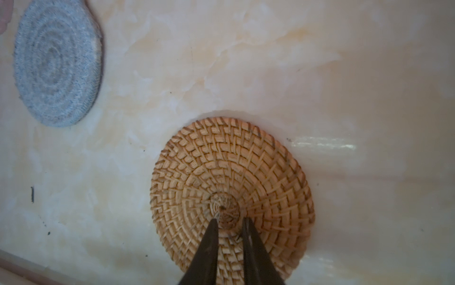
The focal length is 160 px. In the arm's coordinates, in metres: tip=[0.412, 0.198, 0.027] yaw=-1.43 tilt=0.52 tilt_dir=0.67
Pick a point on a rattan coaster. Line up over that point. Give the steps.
Rattan coaster: at (226, 174)
Spot straight below the gripper: (230, 221)
Gap right in the picture ≈ -0.002 m
Gap up in the picture ≈ 0.028 m
Picture right, in the arm's axes = (cos(yaw), sin(yaw)) = (cos(-1.43), sin(-1.43)) = (0.140, -0.990)
Picture up, in the arm's axes = (-sin(yaw), cos(yaw)) = (0.990, 0.140)
Move = gap right × picture right + gap up × picture up = -0.002 × (0.140, -0.990) + 0.028 × (0.990, 0.140) = (0.027, 0.006) m
New position = tip + move = (0.412, 0.198) + (0.027, 0.006) = (0.439, 0.204) m
Length of the move = √(0.027² + 0.006²) = 0.028 m
Lined up already (within 0.02 m)? 0.028 ≥ 0.02, so no
